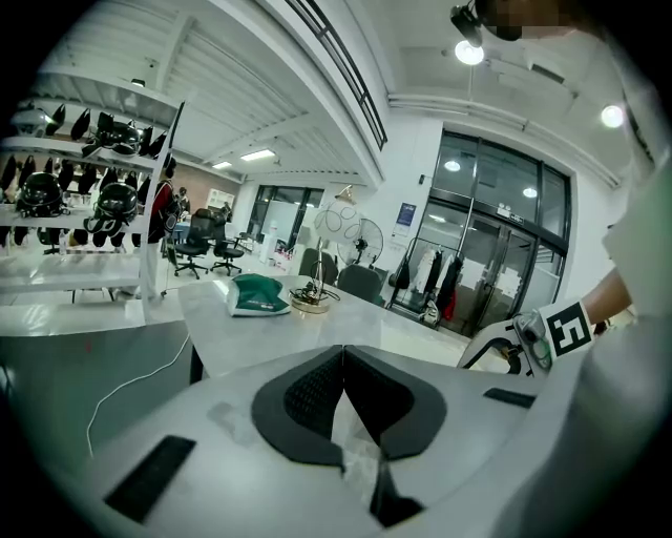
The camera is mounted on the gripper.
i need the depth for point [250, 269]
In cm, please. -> ~343.9 centimeters.
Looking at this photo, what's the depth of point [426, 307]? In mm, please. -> ~2788 millimeters.
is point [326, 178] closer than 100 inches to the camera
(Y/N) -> N.
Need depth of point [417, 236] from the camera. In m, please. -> ~3.054 meters.
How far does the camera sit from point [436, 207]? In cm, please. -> ~291.4 centimeters.
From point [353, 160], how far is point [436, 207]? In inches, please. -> ~77.5 inches.
